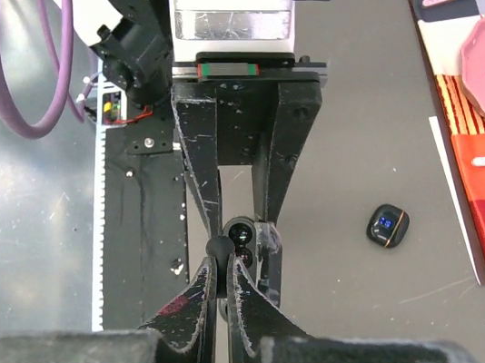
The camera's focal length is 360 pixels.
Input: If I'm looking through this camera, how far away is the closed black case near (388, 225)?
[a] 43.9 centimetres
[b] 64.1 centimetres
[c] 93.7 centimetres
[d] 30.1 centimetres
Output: a
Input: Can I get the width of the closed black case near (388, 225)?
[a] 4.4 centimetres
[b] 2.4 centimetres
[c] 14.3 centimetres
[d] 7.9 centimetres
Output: a
